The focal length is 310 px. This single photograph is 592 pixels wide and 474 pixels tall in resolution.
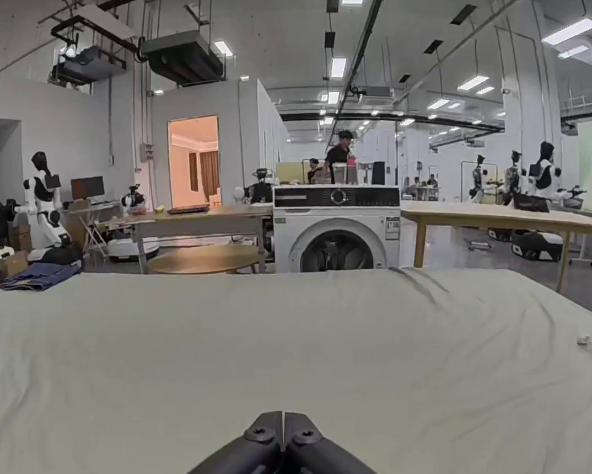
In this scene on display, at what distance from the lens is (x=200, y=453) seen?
0.282m

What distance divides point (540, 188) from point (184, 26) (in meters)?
7.829

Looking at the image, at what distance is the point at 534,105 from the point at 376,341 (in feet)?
22.853

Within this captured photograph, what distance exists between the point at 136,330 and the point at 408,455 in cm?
56.8

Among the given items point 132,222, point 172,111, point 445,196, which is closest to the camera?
point 132,222

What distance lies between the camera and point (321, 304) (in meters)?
0.736

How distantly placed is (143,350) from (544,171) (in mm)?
4493

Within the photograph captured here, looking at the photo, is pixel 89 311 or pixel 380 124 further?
pixel 380 124

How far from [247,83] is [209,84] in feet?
2.561

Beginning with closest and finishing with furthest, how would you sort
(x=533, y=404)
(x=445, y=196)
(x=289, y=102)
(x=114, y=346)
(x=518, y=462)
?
(x=518, y=462) → (x=533, y=404) → (x=114, y=346) → (x=445, y=196) → (x=289, y=102)

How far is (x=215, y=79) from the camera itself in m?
5.937

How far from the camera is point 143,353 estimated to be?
0.499m

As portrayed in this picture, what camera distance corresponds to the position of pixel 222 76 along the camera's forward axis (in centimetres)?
606.1

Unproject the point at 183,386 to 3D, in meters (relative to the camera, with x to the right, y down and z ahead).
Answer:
(-0.167, 0.219, 0.408)

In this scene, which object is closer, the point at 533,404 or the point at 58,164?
the point at 533,404

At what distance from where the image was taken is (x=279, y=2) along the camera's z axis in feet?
19.522

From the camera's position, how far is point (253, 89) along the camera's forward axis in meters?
6.037

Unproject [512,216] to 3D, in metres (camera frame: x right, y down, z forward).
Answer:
(1.078, -0.136, 1.336)

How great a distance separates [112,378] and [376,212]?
122.5 cm

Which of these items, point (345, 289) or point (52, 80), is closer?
point (345, 289)

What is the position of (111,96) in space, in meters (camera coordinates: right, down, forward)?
(-3.669, -2.980, 5.292)

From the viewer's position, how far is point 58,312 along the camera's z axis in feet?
2.175

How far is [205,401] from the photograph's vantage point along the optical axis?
377 millimetres
